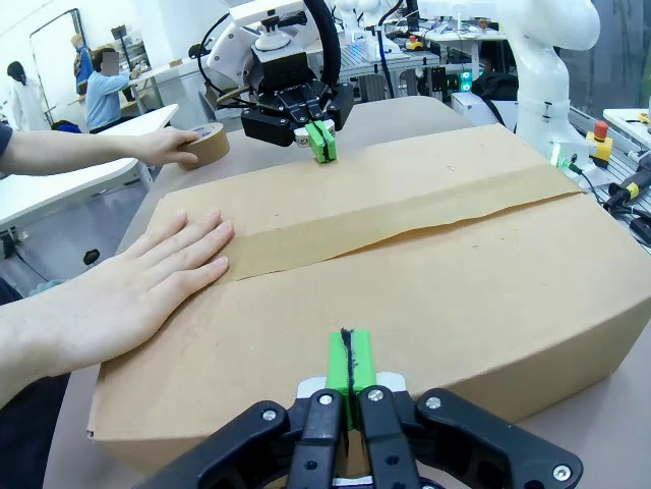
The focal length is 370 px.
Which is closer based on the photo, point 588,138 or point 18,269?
point 588,138

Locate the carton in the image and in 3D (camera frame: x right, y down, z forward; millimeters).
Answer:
[407,256], at (50, 4, 216)

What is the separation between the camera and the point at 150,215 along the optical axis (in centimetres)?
53.4

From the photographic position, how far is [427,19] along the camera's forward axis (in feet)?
6.324

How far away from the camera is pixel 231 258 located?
24.6 centimetres

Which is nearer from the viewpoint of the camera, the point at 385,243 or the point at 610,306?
the point at 610,306

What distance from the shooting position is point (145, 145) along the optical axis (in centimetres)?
55.6

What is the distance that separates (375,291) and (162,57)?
382.3 centimetres

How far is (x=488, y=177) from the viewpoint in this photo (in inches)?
10.38

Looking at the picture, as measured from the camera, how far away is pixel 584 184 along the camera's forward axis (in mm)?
626

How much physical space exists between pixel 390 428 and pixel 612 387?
241 mm

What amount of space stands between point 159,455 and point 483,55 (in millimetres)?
2479

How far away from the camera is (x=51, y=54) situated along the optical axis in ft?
10.641

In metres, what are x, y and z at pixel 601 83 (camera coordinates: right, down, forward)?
(2.447, -1.463, 2.336)

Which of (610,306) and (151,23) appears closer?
(610,306)

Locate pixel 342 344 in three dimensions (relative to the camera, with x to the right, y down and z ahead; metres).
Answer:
(0.007, 0.038, 0.142)

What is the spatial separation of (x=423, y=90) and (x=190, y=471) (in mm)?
2322

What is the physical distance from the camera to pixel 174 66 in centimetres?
258.8
